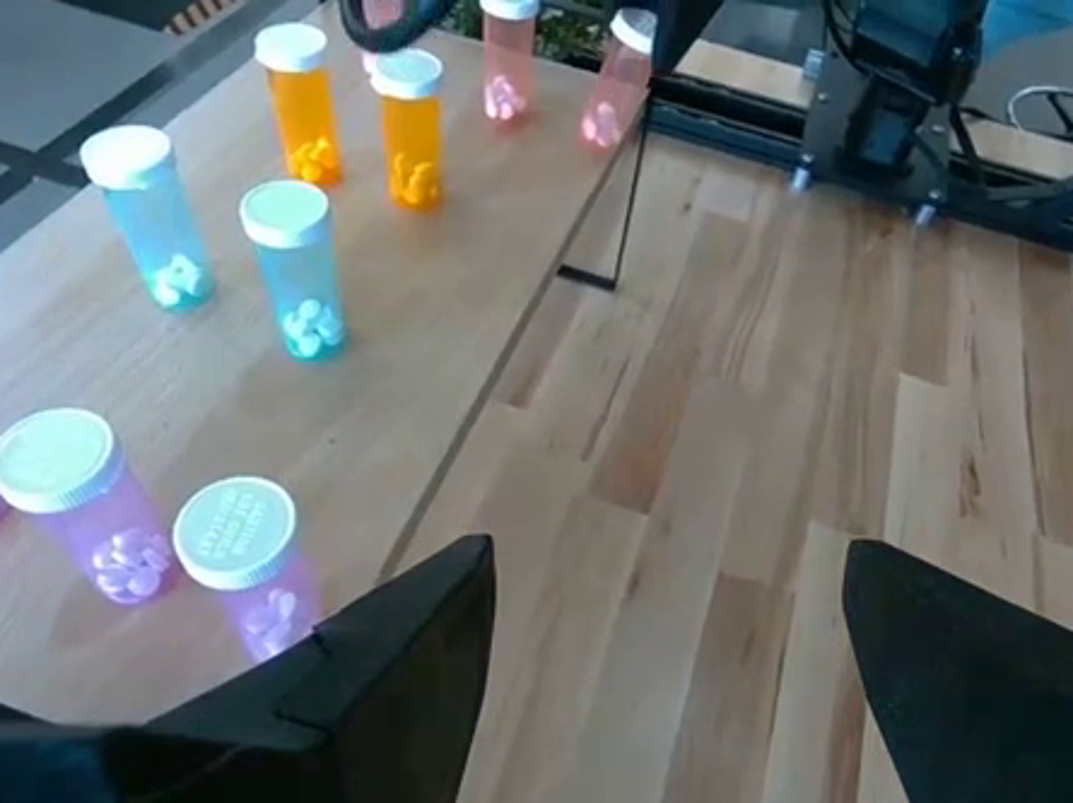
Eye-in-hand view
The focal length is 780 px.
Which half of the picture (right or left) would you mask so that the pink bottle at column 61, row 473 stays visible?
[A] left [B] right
B
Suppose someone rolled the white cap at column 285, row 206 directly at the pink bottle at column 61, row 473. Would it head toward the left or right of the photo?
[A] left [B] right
A
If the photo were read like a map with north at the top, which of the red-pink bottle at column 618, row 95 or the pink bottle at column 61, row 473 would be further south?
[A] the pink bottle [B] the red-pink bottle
A
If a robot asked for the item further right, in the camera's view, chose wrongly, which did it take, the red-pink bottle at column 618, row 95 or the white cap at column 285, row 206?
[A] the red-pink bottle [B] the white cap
B
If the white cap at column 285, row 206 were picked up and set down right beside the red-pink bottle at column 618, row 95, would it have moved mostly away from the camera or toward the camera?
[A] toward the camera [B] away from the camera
B
